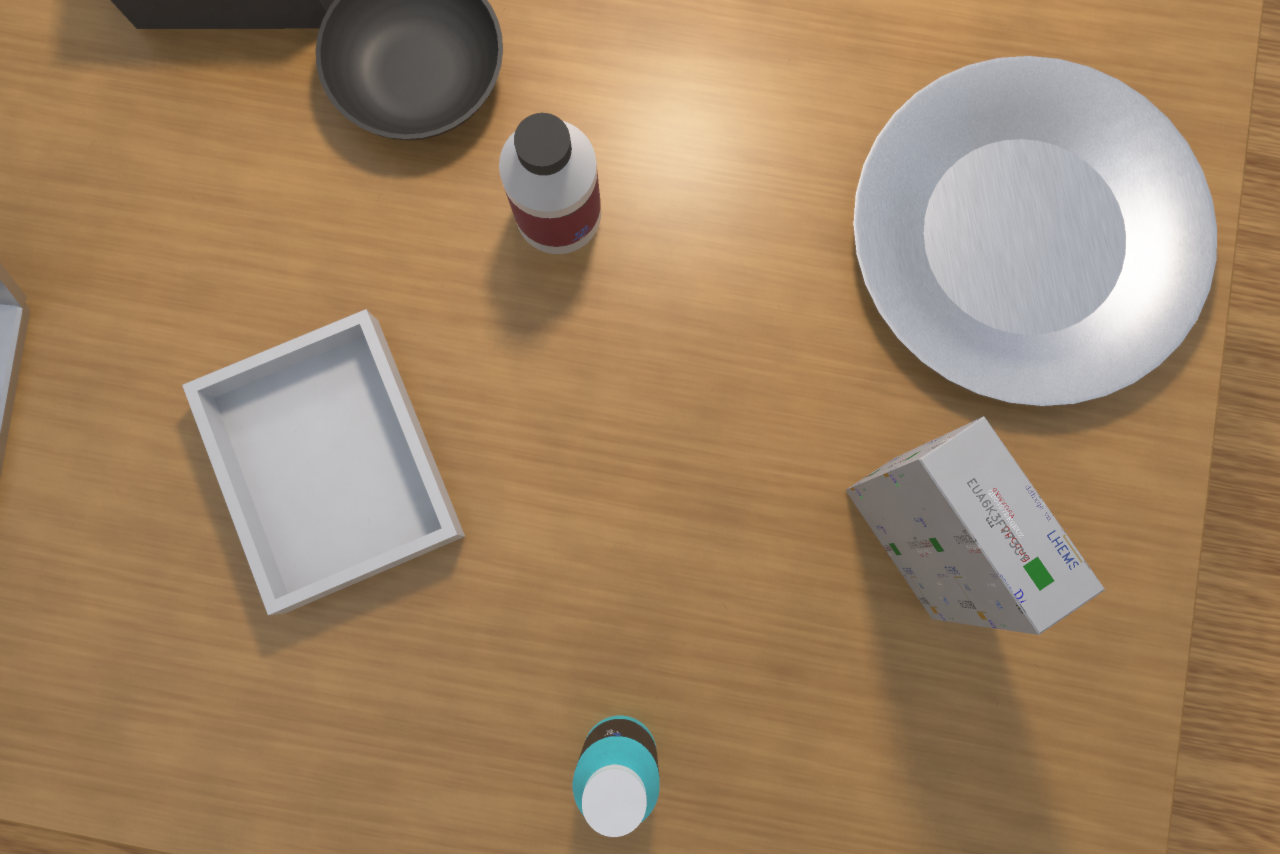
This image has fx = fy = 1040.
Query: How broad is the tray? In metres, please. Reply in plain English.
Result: I'd say 0.121 meters.
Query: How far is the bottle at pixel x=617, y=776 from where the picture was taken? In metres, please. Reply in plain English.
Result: Its depth is about 0.484 meters.
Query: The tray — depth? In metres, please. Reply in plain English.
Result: The depth is 0.639 meters.
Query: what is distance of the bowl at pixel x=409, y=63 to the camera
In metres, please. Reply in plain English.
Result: The camera is 0.675 meters from the bowl at pixel x=409, y=63.
